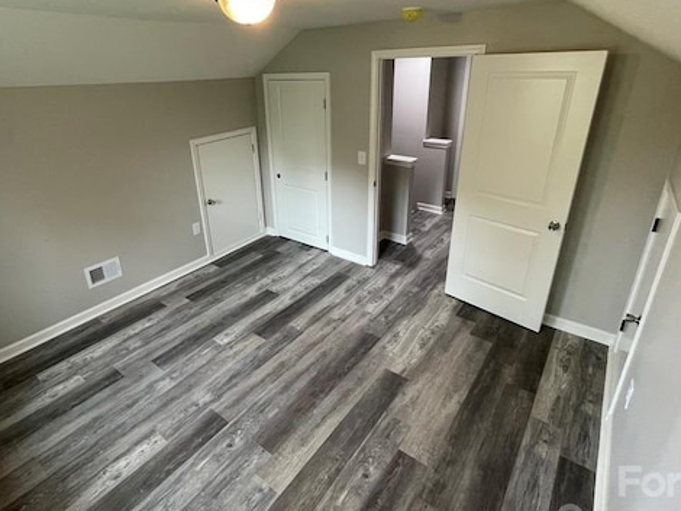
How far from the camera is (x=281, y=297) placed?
340 centimetres

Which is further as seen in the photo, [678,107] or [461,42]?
[461,42]

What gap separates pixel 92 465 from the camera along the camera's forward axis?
201 cm

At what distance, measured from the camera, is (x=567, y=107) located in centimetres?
232

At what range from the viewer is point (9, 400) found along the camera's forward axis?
2.34 metres

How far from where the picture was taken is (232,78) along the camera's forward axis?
351 cm

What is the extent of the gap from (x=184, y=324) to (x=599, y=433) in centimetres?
281

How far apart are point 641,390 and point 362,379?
1428 mm

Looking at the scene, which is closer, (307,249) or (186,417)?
(186,417)

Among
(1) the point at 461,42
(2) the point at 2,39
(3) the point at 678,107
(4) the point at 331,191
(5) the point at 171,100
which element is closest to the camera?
(2) the point at 2,39

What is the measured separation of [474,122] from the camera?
8.80 feet

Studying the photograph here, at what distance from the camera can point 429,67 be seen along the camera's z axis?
170 inches

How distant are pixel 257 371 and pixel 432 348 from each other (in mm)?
1259

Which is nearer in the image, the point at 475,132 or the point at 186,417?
the point at 186,417

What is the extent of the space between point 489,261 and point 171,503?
2.57 m

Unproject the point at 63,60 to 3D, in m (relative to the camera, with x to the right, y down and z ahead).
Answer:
(-1.79, -1.26, 2.19)

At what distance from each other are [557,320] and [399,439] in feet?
5.39

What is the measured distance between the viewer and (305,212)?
13.6 ft

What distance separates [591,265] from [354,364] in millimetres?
1781

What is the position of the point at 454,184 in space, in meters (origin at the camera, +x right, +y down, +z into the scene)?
(1.59, -1.04, 5.44)

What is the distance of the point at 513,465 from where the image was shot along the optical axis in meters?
2.11

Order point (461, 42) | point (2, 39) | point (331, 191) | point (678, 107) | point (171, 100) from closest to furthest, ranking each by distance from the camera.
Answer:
point (2, 39)
point (678, 107)
point (461, 42)
point (171, 100)
point (331, 191)

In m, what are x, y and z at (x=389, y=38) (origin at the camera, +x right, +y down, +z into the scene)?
(0.37, -1.72, 2.87)
